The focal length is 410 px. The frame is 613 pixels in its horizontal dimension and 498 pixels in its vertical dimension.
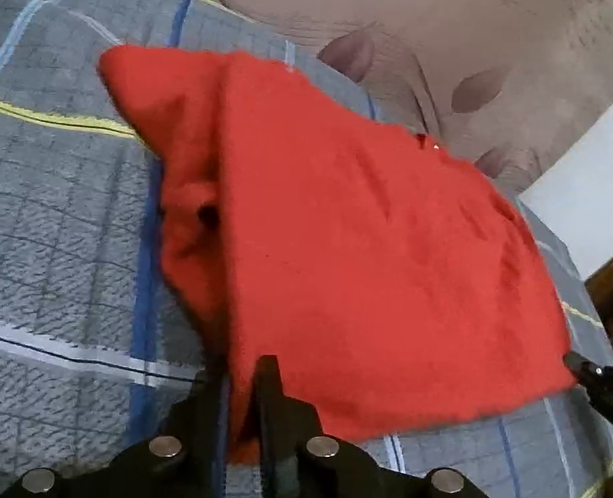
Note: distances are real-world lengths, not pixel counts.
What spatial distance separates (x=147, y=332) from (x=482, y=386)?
0.176 m

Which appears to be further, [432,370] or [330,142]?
[330,142]

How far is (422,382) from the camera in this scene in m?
0.171

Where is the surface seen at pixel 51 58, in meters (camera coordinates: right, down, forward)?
(-0.133, -0.106, 0.170)

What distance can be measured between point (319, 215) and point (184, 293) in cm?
6.9

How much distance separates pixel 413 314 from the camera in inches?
7.45

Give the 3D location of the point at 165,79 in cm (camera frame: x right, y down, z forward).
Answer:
(-6.9, -8.7, 18.5)

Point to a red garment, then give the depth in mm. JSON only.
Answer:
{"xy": [343, 261], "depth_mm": 175}

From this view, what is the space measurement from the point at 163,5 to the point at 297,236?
25.1 centimetres

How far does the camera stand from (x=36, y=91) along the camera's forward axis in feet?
0.513

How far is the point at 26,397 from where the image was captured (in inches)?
3.50

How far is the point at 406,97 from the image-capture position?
1.443 feet

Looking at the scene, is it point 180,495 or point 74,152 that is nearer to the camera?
point 180,495

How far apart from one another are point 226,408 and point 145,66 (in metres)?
0.176

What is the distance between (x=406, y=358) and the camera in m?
0.170

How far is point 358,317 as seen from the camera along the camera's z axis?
0.537ft

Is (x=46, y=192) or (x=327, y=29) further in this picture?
(x=327, y=29)

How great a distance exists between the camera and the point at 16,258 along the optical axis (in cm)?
11.0
